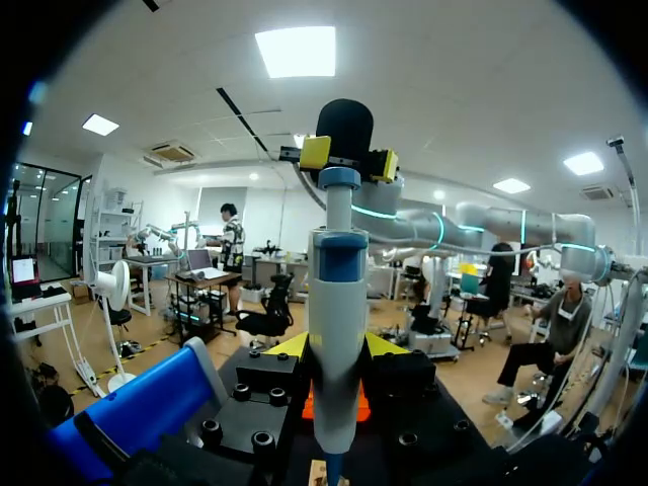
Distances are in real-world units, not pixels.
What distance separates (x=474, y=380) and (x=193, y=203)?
7.170 metres

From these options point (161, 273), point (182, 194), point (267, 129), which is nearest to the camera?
point (267, 129)

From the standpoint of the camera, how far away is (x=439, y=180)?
369.1cm

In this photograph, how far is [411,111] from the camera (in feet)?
5.996

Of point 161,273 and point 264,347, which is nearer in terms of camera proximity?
point 264,347

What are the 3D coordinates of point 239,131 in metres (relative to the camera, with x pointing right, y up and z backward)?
(-1.322, 1.705, -2.428)

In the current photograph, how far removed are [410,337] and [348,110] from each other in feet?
7.617

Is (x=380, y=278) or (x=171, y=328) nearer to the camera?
(x=171, y=328)

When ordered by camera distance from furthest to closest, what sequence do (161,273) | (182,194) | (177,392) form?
1. (182,194)
2. (161,273)
3. (177,392)

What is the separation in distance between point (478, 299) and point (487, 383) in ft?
3.292

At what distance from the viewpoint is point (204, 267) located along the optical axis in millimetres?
1954

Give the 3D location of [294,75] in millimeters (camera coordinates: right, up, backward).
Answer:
(-349, 1538, -1357)

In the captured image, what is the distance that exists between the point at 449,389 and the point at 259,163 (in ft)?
14.269

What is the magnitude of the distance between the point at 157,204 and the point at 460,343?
6.526 m

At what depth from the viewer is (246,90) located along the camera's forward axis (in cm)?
155.1

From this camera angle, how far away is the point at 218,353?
5.671ft

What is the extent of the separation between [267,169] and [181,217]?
3113mm

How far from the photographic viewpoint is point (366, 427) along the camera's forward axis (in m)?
0.365

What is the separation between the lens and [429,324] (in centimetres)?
203.7

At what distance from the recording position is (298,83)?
1.521 metres

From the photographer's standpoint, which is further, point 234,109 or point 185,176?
point 185,176

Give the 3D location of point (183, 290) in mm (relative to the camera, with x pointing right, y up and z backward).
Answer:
(-2050, -498, -2374)

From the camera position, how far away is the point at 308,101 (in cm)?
184.7
